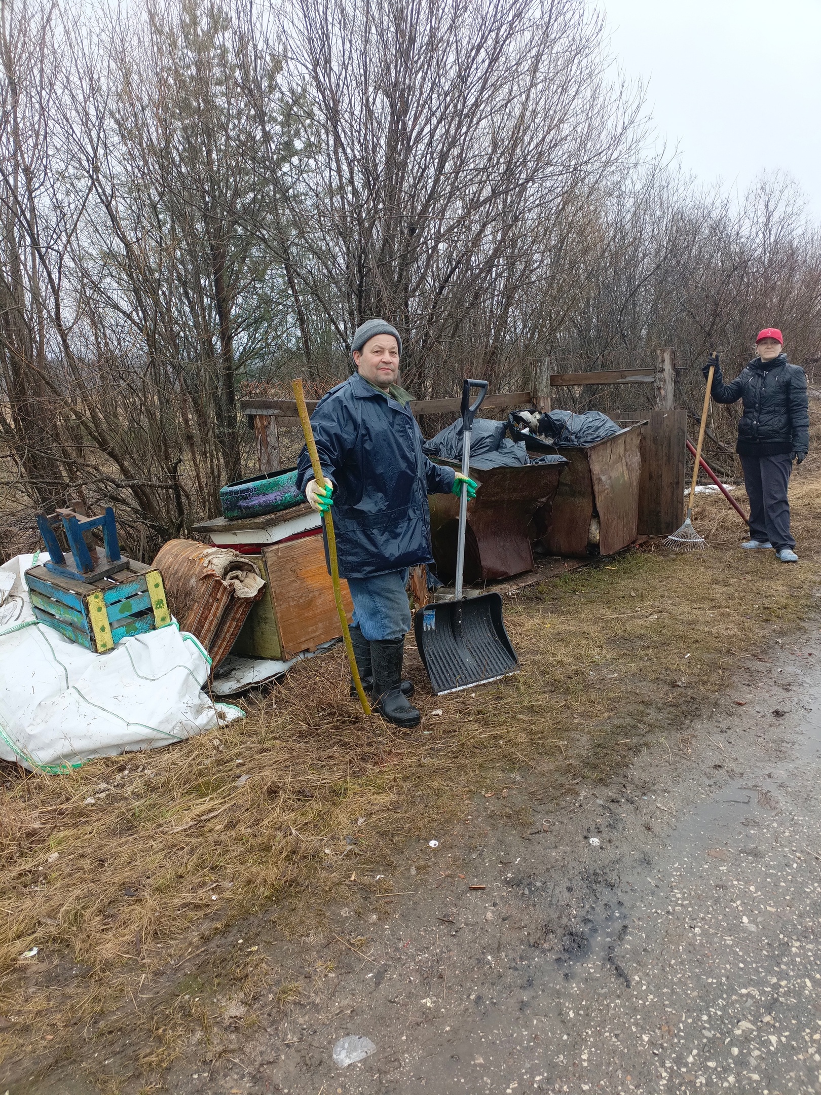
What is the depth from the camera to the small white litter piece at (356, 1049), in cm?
178.9
